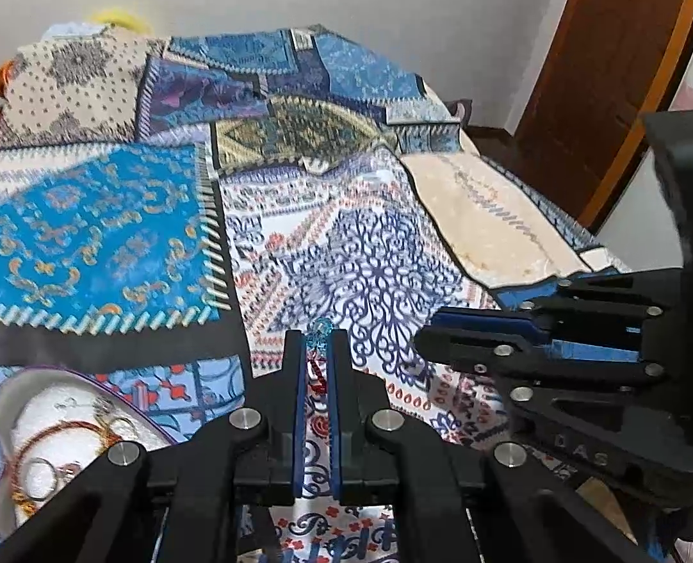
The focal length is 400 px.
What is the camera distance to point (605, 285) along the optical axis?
0.167 meters

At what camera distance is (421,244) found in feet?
0.903

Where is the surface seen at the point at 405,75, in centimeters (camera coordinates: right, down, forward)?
(12.8, -41.6, 72.2)

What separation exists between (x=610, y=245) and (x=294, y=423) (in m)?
1.405

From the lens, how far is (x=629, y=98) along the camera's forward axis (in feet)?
4.353

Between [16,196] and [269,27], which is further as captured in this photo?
[269,27]

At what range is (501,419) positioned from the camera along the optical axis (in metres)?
0.184

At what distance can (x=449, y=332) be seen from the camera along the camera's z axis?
173 mm

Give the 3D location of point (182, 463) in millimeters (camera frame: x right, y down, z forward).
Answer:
(-32, 38, 69)

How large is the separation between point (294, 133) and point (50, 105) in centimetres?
35.8

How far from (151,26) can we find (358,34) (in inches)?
33.07

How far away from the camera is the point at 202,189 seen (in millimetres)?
306

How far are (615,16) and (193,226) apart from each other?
6.998 feet

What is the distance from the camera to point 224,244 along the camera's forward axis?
277mm

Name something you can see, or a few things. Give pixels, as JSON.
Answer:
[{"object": "red cord", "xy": [319, 376]}]

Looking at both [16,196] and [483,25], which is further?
[483,25]

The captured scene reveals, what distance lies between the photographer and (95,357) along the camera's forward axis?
0.198 meters

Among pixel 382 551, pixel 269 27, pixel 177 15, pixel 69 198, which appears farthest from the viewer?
pixel 269 27
